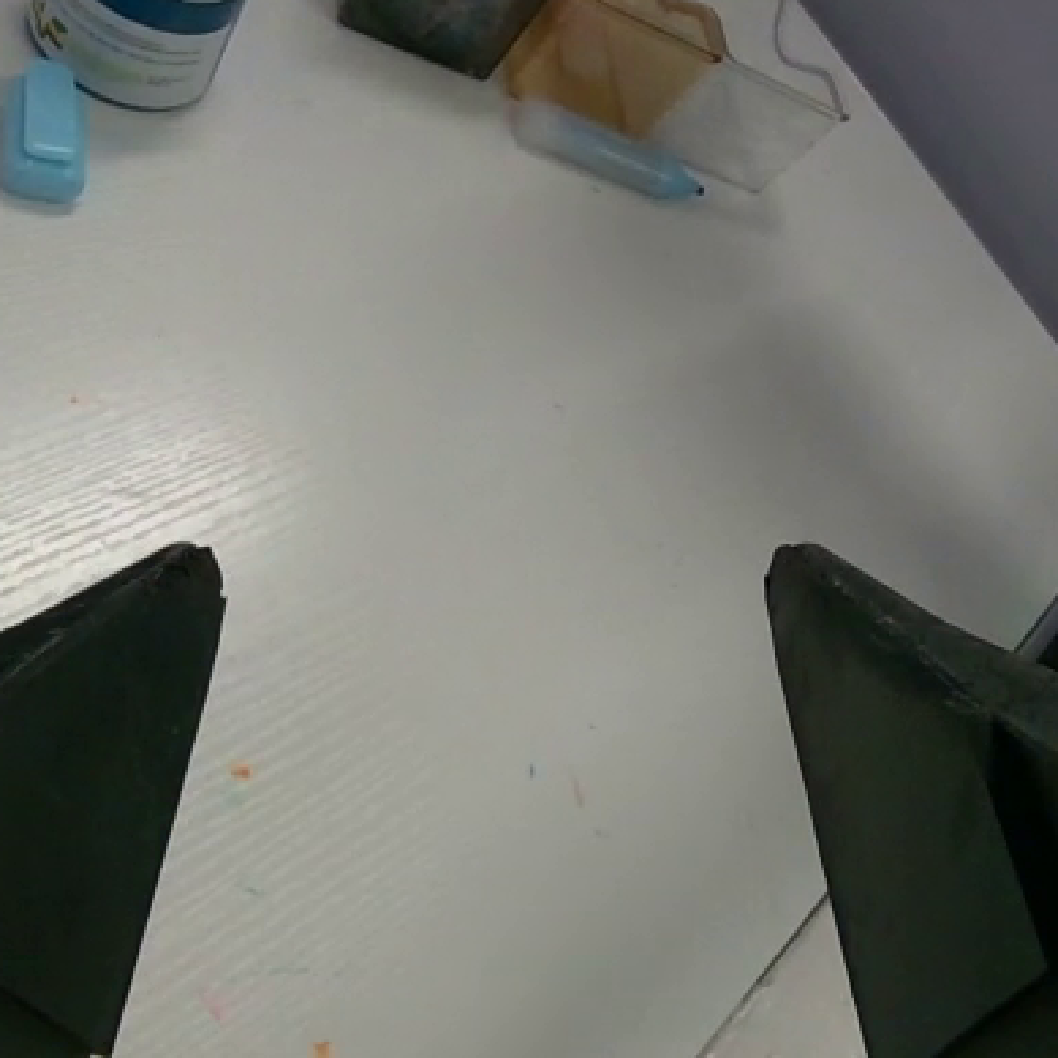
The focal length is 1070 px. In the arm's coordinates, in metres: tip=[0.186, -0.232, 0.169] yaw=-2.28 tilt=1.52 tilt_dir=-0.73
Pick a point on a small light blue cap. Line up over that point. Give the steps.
Small light blue cap: at (44, 107)
Going straight down, the gripper lands at: (181, 843)
Gap right in the picture ≈ -0.089 m
Gap up in the picture ≈ 0.200 m
Picture right, in the arm's axes = (cos(yaw), sin(yaw)) = (cos(-2.28), sin(-2.28)) = (-0.651, -0.759)
Picture up, in the arm's axes = (-sin(yaw), cos(yaw)) = (0.759, -0.651)
Move = gap right × picture right + gap up × picture up = -0.089 × (-0.651, -0.759) + 0.200 × (0.759, -0.651) = (0.210, -0.063) m
New position = tip + move = (0.186, -0.232) + (0.210, -0.063) = (0.396, -0.295) m
Distance to move = √(0.210² + (-0.063)²) = 0.219 m
Lined up already (within 0.02 m)? 0.219 ≥ 0.02, so no
